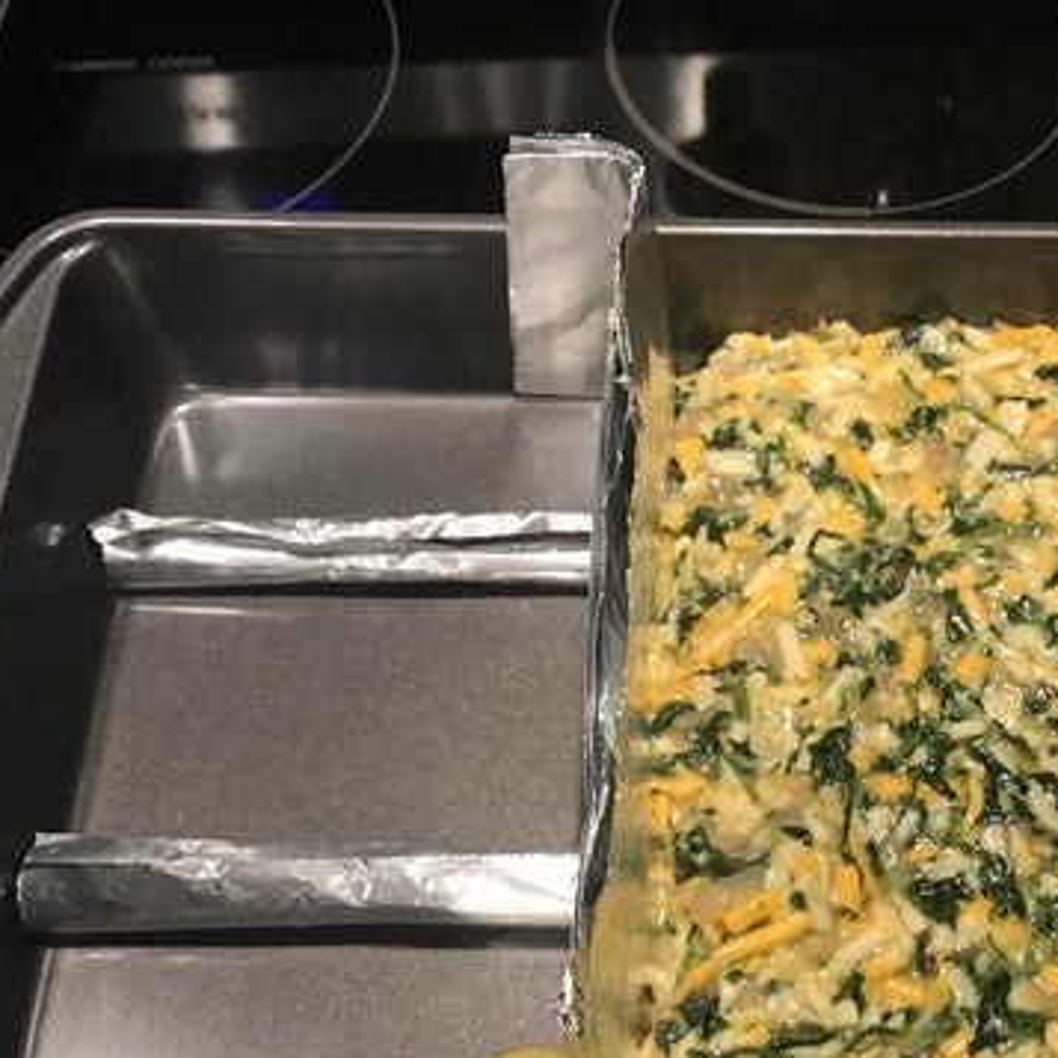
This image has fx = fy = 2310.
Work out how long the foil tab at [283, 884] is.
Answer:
about 125 millimeters
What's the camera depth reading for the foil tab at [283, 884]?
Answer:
about 516 millimeters
